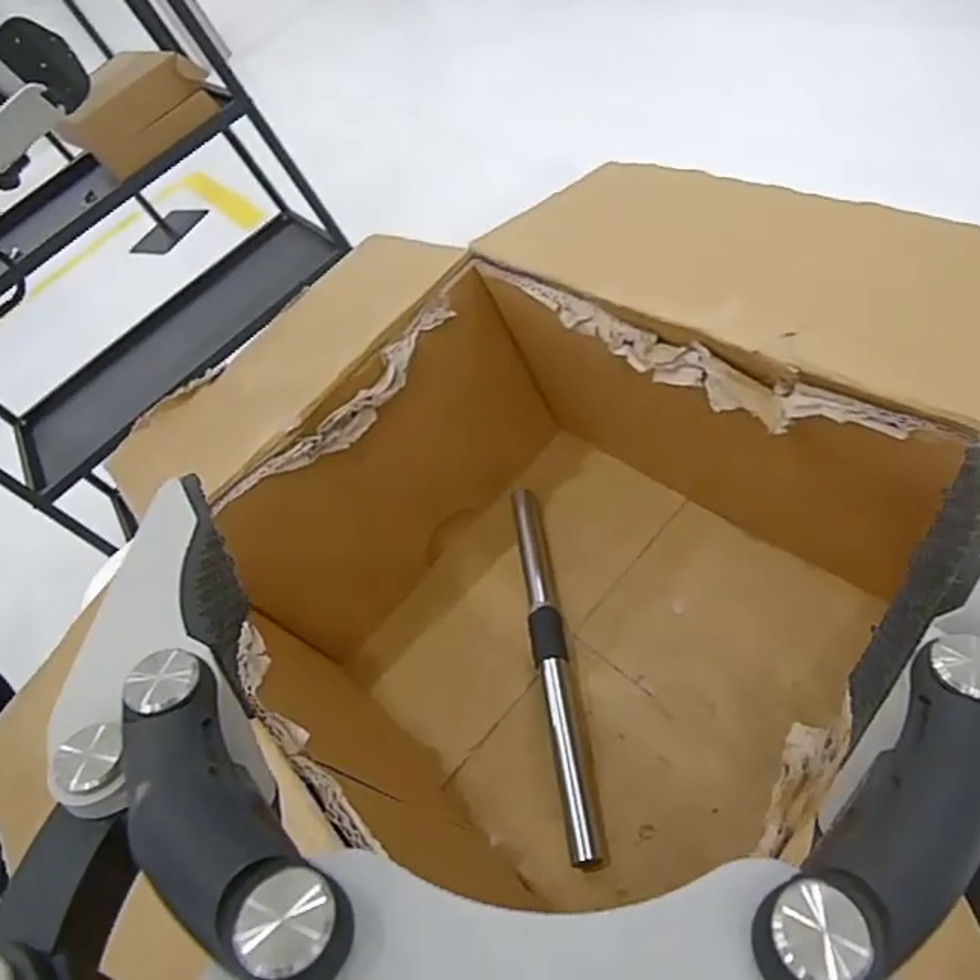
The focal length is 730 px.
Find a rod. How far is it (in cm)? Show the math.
Pixel: (544, 622)
Opposite edges: (521, 489), (591, 867)
Apparent span = √((591 - 521)² + (867 - 489)²) = 384 px
Real span ≈ 21.6 cm
Depth = focal length × real span / apparent span = 730 × 21.6 / 384 = 41.1 cm
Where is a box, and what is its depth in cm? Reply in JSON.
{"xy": [741, 393], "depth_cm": 31.3}
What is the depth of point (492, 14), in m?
2.88
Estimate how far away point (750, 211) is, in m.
0.36
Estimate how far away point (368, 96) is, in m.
2.76
